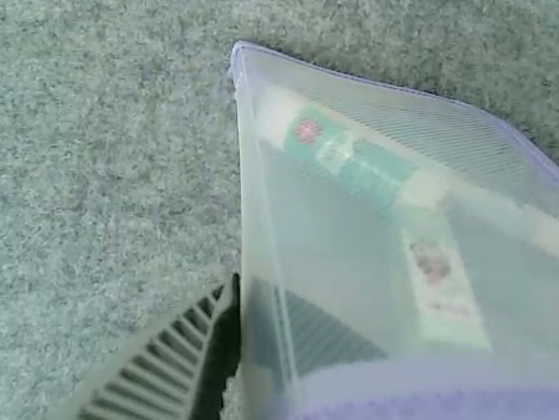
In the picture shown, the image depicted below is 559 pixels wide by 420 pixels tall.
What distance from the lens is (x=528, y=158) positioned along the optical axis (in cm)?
26.9

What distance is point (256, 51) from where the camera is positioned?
259 mm

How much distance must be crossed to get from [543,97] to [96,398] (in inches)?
10.10

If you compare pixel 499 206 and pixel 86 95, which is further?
pixel 86 95

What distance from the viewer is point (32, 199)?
25.4 cm

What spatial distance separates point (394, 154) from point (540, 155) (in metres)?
0.099

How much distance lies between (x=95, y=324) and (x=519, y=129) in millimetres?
222

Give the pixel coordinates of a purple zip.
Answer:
(323, 261)

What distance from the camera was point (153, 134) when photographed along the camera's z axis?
0.843ft

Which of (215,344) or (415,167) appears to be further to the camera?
(415,167)

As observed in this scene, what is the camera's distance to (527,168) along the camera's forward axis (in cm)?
26.0

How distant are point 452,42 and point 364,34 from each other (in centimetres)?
4.3

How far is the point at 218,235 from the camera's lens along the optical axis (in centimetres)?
26.2

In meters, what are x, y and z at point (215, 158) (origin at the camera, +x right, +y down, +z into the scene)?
(-0.030, -0.024, 0.260)

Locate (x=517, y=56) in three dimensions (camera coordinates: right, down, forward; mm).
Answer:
(116, -75, 271)

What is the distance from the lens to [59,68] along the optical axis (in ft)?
0.826

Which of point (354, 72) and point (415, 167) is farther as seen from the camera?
point (354, 72)

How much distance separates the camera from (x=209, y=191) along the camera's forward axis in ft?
0.855
